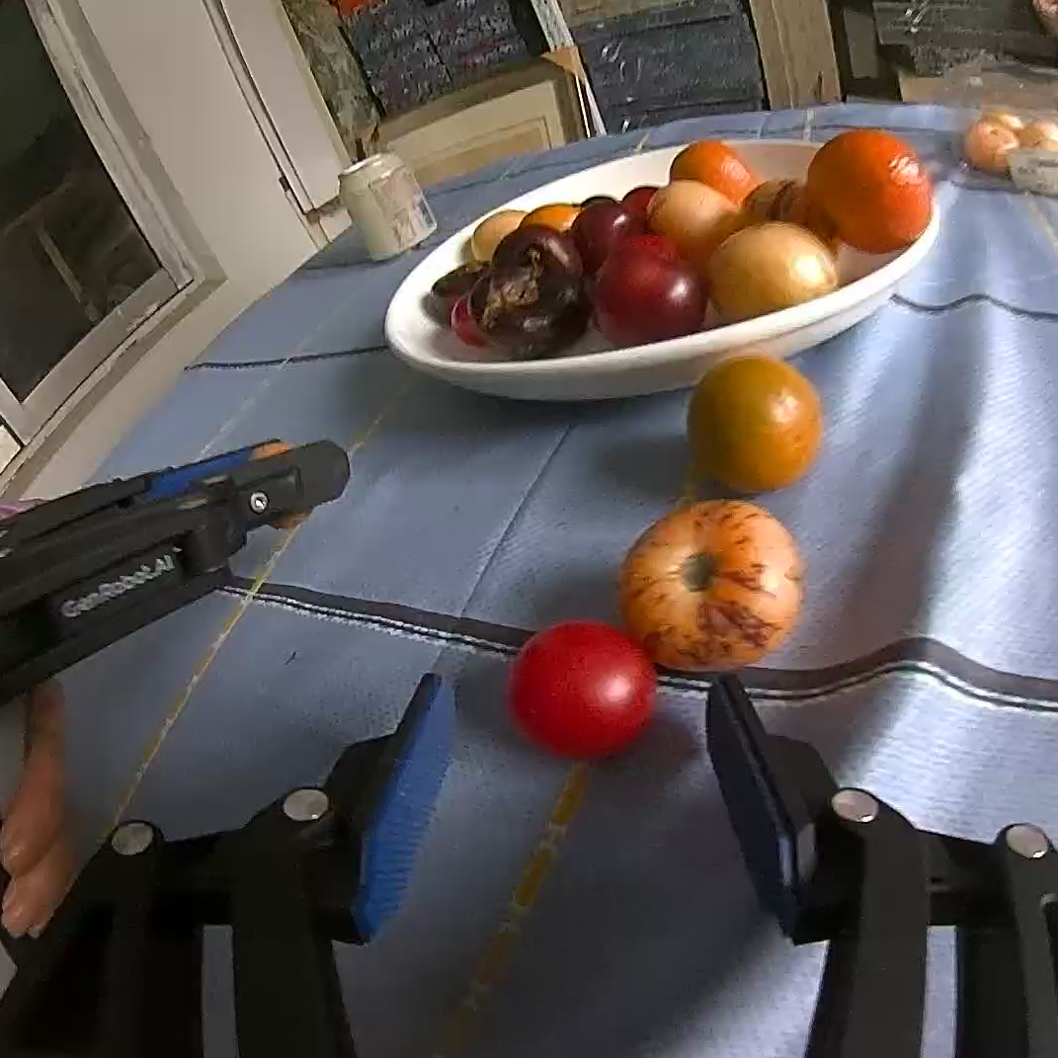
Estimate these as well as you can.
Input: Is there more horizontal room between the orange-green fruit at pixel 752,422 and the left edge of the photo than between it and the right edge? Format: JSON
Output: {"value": "yes"}
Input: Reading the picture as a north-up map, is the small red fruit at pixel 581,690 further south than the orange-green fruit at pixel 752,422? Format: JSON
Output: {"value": "yes"}
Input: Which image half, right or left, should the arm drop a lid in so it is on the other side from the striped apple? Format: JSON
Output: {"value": "left"}
